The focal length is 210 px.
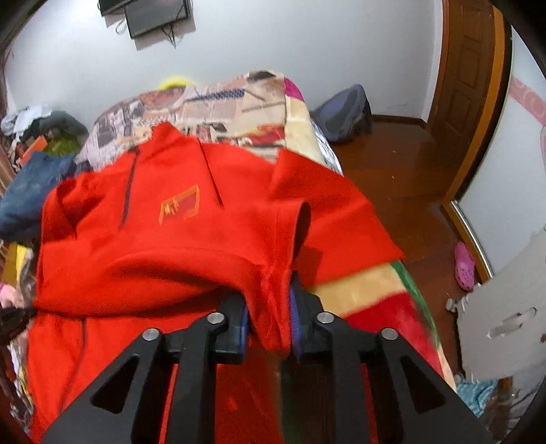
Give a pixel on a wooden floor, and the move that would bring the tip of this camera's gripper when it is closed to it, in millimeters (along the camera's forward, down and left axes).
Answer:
[393, 164], offset (966, -421, -787)

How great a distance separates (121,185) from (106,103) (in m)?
1.410

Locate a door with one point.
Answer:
[468, 78]

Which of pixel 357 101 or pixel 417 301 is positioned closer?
pixel 417 301

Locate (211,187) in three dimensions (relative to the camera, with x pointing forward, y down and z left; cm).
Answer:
(22.0, -4.1, 5.9)

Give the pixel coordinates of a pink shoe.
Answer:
(464, 265)

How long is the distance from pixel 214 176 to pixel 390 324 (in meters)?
0.234

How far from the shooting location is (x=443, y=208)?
0.850 metres

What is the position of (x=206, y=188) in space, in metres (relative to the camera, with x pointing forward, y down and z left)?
(0.220, -0.041, 0.066)

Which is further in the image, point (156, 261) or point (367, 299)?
point (367, 299)

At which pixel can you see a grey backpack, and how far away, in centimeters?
(344, 113), 109.0 centimeters

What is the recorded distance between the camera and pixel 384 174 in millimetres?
1043

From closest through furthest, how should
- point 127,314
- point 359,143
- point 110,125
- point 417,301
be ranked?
point 127,314 → point 417,301 → point 110,125 → point 359,143

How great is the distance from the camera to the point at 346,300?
0.155 metres

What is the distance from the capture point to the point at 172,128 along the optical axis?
1.088 ft

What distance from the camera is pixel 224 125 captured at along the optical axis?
0.517 m

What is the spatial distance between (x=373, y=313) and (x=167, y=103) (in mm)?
778

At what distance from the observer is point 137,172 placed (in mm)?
291

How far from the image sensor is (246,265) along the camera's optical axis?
105 mm

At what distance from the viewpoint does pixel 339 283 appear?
167 millimetres

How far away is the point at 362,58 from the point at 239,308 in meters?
1.669
